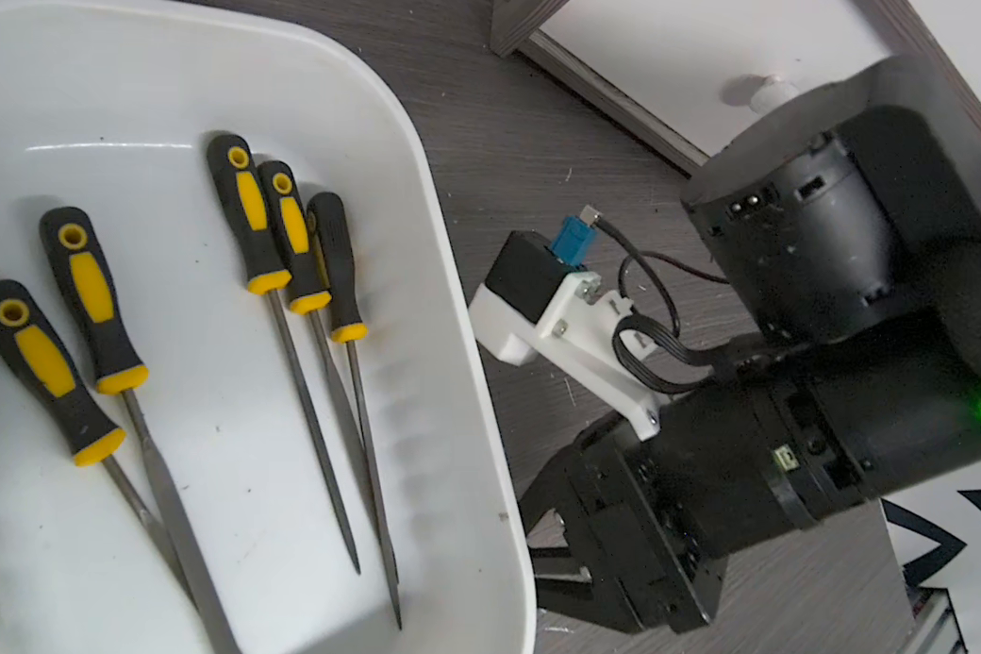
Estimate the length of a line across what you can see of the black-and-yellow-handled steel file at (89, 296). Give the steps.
True size ≈ 6.1 cm
Opposite edges: (56, 209), (125, 389)
Size in pixels = √((125 − 56)² + (389 − 209)²) = 193 px
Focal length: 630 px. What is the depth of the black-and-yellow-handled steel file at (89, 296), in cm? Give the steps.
Depth = focal length × true size ÷ size in pixels = 630 × 6.1 ÷ 193 = 19.9 cm
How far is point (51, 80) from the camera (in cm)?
20.1
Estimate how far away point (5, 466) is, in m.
0.195
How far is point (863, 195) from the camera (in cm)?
16.7
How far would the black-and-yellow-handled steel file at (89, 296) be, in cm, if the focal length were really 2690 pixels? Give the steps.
Depth = focal length × true size ÷ size in pixels = 2690 × 6.1 ÷ 193 = 85.0 cm
